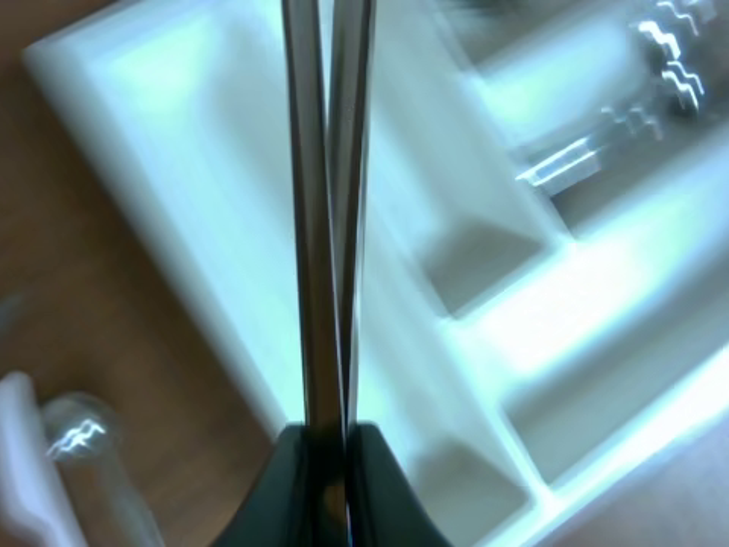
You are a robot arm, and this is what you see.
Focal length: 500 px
**Estimate the camera's range to point (246, 354). I need it in centimeters. Round it.**
Roughly 28 cm from the viewpoint.

**From this vantage point, how far off is point (385, 400)? I need it in centimeters. Round it.**
Depth: 29 cm.

**Along the viewing direction, how far away is point (233, 93)? I need it in centimeters. Round it.**
28 cm, roughly.

**Less than 10 cm from the camera: is that where point (217, 386) is? Answer yes or no.**
no

**What's the distance from my viewpoint to point (126, 453)? I need it in centimeters. Round it.**
It's about 26 cm away.

**Estimate the distance between the camera and point (157, 47). I need it in centimeters. Round it.**
24 cm from the camera.

**What depth would a depth sensor at the camera report for point (529, 309)? I need it in centimeters. Round it.**
Point (529, 309) sits about 32 cm away.

